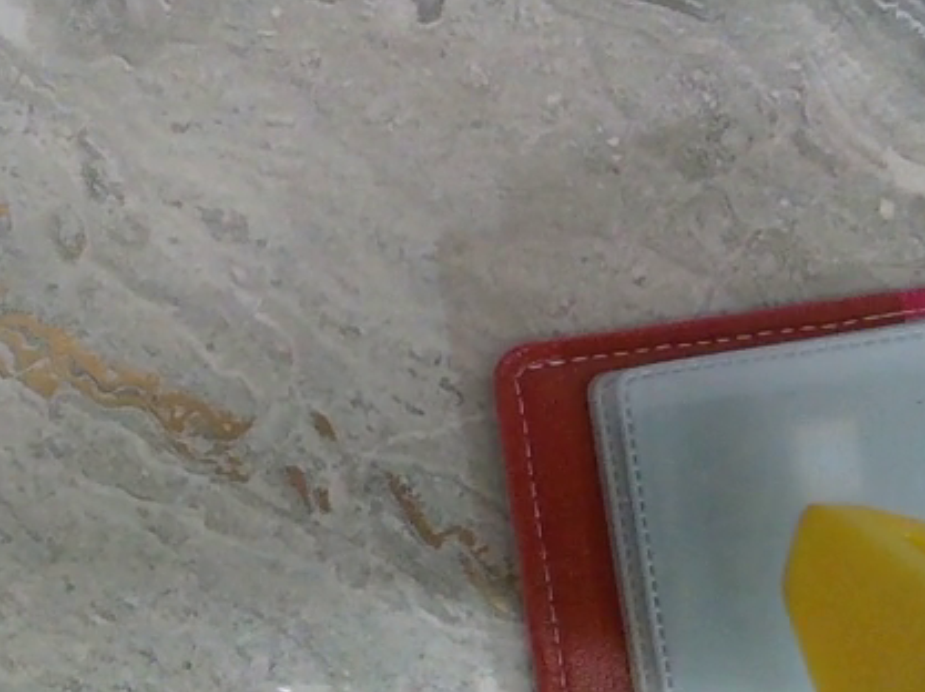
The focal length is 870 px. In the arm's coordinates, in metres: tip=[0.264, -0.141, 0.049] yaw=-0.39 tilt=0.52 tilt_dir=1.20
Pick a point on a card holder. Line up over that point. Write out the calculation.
Card holder: pixel (912, 420)
Going straight down, the gripper lands at: (354, 484)
Error right in the picture ~ 0.080 m
Error up in the picture ~ 0.010 m
Picture right, in the arm's axes = (cos(yaw), sin(yaw)) = (cos(-0.39), sin(-0.39)) = (0.925, -0.380)
Picture up, in the arm's axes = (-sin(yaw), cos(yaw)) = (0.380, 0.925)
Move = error right * picture right + error up * picture up = 0.080 * (0.925, -0.380) + 0.010 * (0.380, 0.925) = (0.078, -0.021) m
Target = tip + move = (0.264, -0.141) + (0.078, -0.021) = (0.342, -0.162) m
Distance to move = sqrt(0.078**2 + (-0.021)**2) = 0.081 m
Already lined up (within 0.02 m)? 0.081 >= 0.02, so no
